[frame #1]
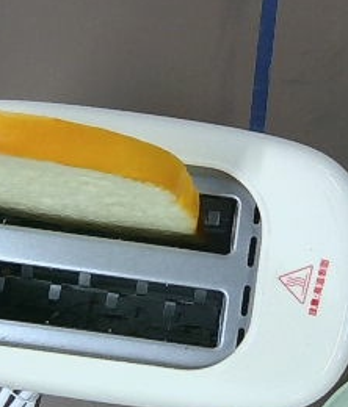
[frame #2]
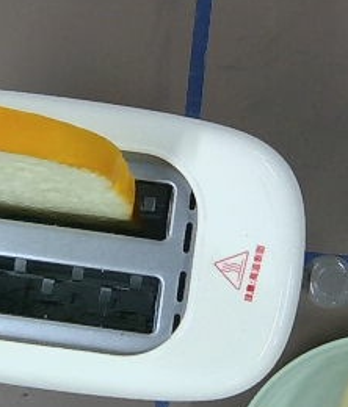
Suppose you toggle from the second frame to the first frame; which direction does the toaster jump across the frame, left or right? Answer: Right
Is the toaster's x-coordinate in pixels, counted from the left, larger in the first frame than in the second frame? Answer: Yes
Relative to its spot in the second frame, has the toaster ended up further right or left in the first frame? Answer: Right
